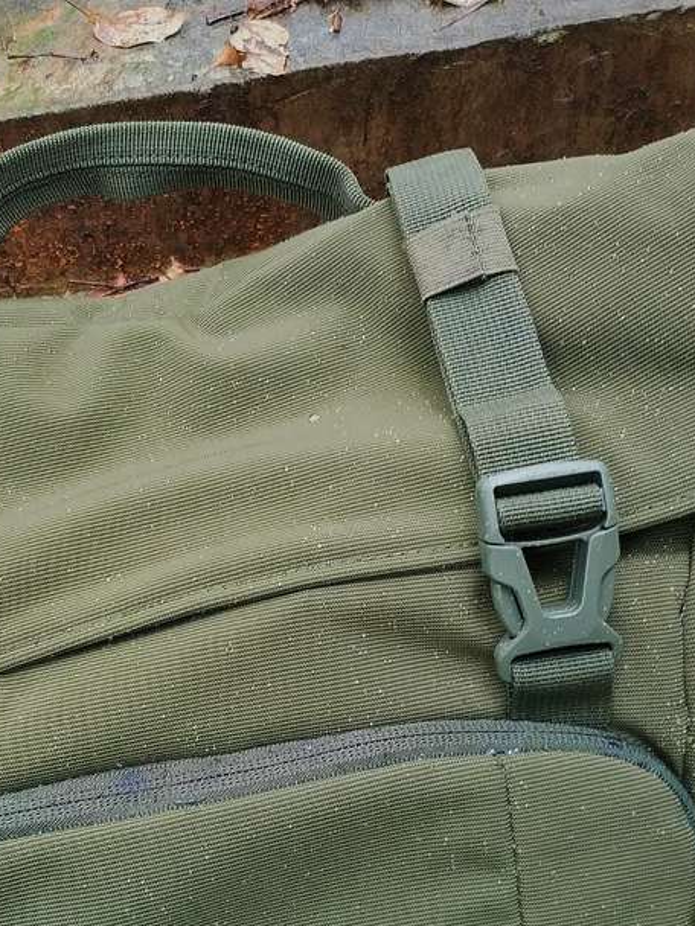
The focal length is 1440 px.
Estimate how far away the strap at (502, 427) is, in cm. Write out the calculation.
Opposite edges: (457, 151), (586, 721)
True span ≈ 15.2 cm
Span in the image = √((586 − 457)² + (721 − 151)²) = 584 px
Depth = focal length × true span ÷ span in the image = 1440 × 15.2 ÷ 584 = 37.5 cm
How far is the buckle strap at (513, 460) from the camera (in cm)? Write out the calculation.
Opposite edges: (456, 150), (586, 720)
True span ≈ 15.2 cm
Span in the image = √((586 − 456)² + (720 − 150)²) = 585 px
Depth = focal length × true span ÷ span in the image = 1440 × 15.2 ÷ 585 = 37.4 cm
